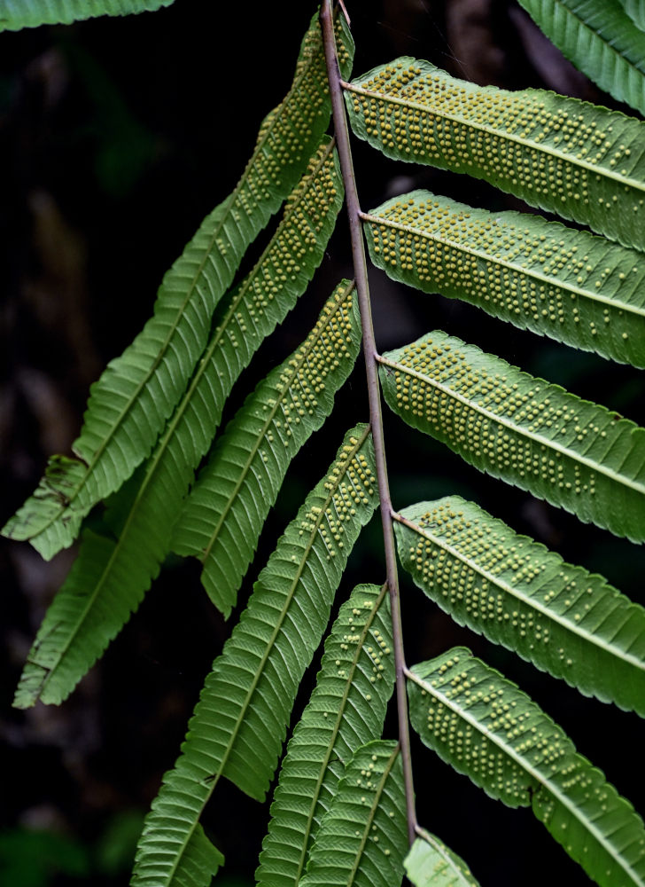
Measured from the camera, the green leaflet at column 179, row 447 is 9.5 in away.
